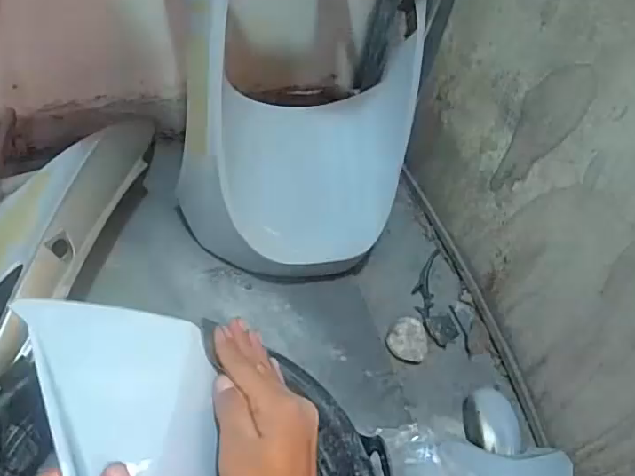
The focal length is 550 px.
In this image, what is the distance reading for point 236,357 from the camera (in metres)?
0.371

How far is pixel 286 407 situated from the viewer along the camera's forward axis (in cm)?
33.8

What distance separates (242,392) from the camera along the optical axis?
1.137 ft

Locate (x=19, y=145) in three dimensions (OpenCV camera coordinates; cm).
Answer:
(-62.0, -21.5, 103.6)

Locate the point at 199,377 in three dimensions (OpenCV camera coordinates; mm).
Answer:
(-79, 94, 356)

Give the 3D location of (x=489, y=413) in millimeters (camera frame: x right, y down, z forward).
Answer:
(311, 279, 875)

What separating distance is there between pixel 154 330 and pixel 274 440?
0.114m

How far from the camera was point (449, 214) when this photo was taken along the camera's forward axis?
1.184 m

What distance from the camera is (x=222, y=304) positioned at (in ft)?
3.029

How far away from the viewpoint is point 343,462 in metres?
0.596

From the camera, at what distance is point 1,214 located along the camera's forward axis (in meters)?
0.786

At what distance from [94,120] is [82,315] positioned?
927mm

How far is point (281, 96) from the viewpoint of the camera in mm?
1318

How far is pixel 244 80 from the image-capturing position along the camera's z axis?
4.064 ft
